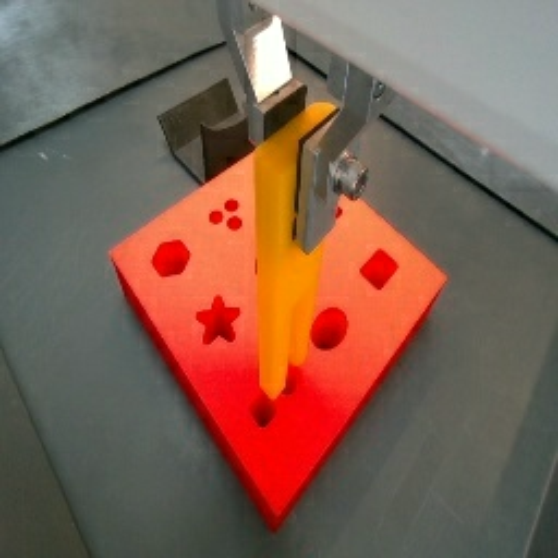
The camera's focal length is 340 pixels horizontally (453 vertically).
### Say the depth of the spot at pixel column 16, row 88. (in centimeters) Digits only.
45.3

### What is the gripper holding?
It is holding a long yellow-orange peg-like piece.

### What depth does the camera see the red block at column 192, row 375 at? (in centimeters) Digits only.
26.3

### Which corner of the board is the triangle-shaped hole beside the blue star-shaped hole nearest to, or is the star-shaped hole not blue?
The star-shaped hole is not blue; it is red like the board around it.

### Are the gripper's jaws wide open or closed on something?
Closed on something

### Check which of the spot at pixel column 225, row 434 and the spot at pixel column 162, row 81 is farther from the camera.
spot at pixel column 162, row 81

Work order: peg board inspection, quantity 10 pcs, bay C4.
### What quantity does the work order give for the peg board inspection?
10 pcs

